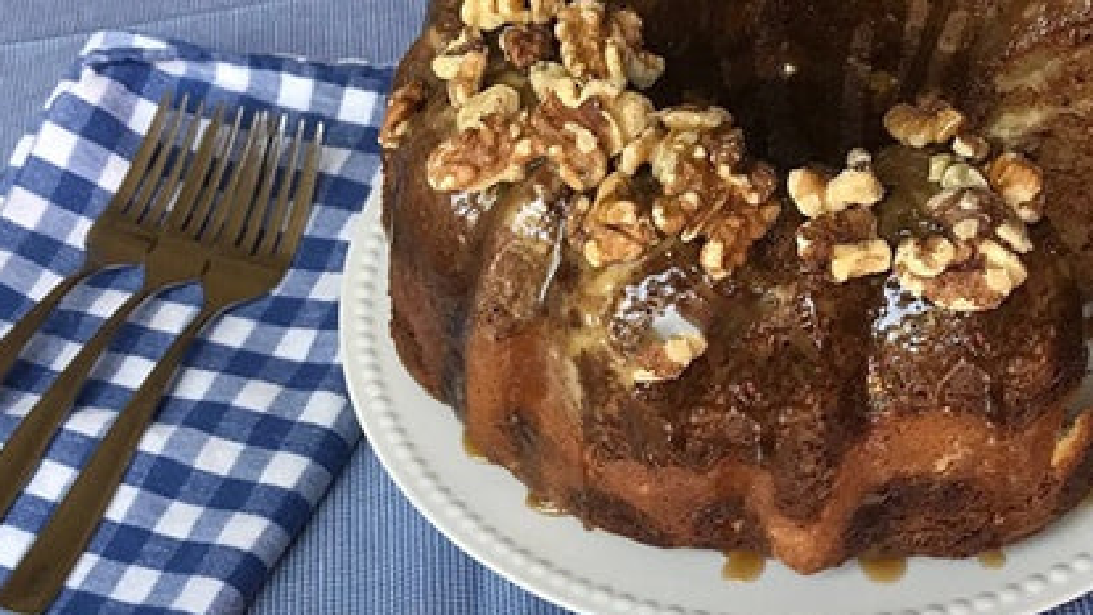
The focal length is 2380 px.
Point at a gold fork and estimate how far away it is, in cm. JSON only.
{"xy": [223, 291], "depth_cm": 76.7}
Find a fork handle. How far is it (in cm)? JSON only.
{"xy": [93, 489], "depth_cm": 70.4}
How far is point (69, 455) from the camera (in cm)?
72.1
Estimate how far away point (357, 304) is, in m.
0.730
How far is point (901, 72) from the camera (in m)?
0.708
